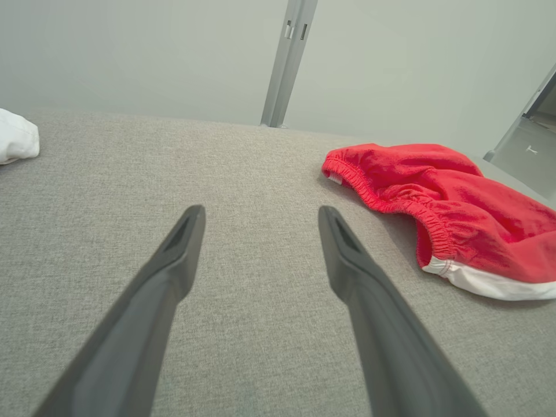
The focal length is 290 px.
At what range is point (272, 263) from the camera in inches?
9.15

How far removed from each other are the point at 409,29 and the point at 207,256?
2.842 ft

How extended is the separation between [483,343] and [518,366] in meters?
0.033

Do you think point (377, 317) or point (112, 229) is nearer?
point (377, 317)

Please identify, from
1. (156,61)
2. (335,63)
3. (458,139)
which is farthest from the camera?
(458,139)

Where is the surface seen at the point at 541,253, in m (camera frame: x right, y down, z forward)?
(0.254, 0.043, 0.284)

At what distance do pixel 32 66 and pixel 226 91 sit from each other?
42.7 cm

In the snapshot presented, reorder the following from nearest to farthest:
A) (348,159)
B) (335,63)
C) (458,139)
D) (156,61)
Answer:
(348,159) → (156,61) → (335,63) → (458,139)

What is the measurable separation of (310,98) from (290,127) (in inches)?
3.82

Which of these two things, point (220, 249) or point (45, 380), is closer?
point (45, 380)

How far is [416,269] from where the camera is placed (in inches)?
10.79

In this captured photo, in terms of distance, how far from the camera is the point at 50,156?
0.852ft

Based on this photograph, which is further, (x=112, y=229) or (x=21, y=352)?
(x=112, y=229)

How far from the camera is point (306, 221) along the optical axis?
281mm

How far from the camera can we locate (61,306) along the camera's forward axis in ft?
0.533

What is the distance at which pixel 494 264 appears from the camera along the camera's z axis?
25.7cm

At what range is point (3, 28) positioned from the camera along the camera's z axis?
18.70 inches

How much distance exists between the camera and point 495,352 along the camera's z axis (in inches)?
9.31

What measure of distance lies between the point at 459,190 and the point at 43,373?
371 millimetres

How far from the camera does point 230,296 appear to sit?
20.1cm

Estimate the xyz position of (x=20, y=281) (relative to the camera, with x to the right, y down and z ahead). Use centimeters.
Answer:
(-16.5, 4.8, 16.4)

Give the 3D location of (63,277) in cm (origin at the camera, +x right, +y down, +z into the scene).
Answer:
(-14.2, 4.6, 17.4)

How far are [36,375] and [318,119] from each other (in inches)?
33.41
